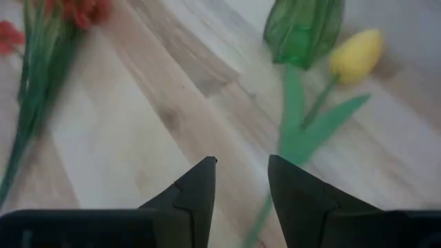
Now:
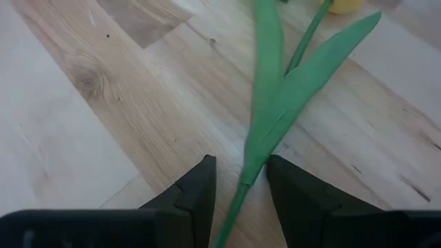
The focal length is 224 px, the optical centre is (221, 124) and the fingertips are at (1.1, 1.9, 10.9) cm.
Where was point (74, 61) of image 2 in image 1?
[159, 103]
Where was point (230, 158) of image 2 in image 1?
[260, 177]
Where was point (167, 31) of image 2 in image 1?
[222, 86]
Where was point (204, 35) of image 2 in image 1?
[247, 90]
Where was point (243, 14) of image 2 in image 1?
[275, 77]
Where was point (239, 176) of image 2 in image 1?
[265, 190]
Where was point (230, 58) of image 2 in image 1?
[265, 109]
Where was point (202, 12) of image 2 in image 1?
[245, 73]
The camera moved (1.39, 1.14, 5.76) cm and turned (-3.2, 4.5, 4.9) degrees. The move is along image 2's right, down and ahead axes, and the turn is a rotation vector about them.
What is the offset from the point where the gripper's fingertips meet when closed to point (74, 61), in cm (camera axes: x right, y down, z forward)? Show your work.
Match in image 1: (159, 103)
Lens distortion: small
Without the rotation = (159, 103) rotated by (3.2, -4.5, -4.9) degrees = (137, 96)
Parallax in x = 137 - 74 = 63 px
Pixels from centre = 137 - 221 = -84 px
Depth = (focal length × move right - pixels from centre × move ahead) / parallax = (224 × 1.39 - (-84) × 5.76) / 63 = (311.36 - (-483.84)) / 63 = 795.2 / 63 = 12.6 cm
Right of the camera = (x - centre x) × depth / focal length = (74 - 221) × 12.6 / 224 = -8.3 cm
Down from the camera = (y - centre y) × depth / focal length = (61 - 124) × 12.6 / 224 = -3.5 cm
Offset = (right, down, depth) - fingertips = (-8.3, -3.5, 12.6) - (1.1, 1.9, 10.9) = (-9.4, -5.4, 1.7) cm
Between the fingers? no
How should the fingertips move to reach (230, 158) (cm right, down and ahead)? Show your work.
Match in image 1: (260, 177)
Lens distortion: small
Without the rotation = (260, 177) rotated by (3.2, -4.5, -4.9) degrees = (246, 161)
Parallax in x = 246 - 230 = 16 px
Pixels from centre = 246 - 221 = 25 px
Depth = (focal length × move right - pixels from centre × move ahead) / parallax = (224 × 1.39 - 25 × 5.76) / 16 = (311.36 - 144) / 16 = 167.36 / 16 = 10.5 cm
Right of the camera = (x - centre x) × depth / focal length = (230 - 221) × 10.5 / 224 = 0.4 cm
Down from the camera = (y - centre y) × depth / focal length = (158 - 124) × 10.5 / 224 = 1.6 cm
Offset = (right, down, depth) - fingertips = (0.4, 1.6, 10.5) - (1.1, 1.9, 10.9) = (-0.7, -0.3, -0.4) cm
Between the fingers? yes
